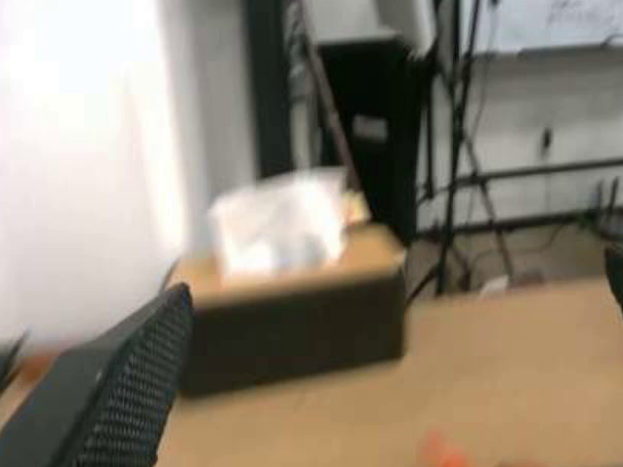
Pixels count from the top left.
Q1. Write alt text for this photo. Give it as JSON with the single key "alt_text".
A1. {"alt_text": "Blurry view past dark gripper fingers of a dark-sided box with a tan top and something white on it, on a light brown surface, with black equipment and a stand behind."}

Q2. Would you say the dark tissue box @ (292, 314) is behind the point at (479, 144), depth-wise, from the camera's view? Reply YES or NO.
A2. NO

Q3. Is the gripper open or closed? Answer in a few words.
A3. It is open.

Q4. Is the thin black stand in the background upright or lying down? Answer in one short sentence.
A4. The black stand is upright.

